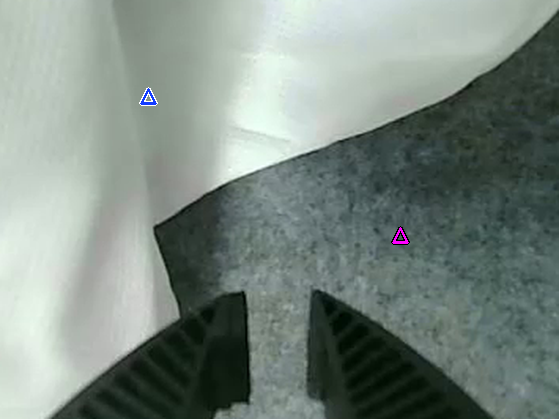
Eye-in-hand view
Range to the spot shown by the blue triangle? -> 15.2 centimetres from the camera.
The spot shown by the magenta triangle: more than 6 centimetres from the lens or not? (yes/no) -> Yes
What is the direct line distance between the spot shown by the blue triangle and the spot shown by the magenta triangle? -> roughly 6.3 centimetres
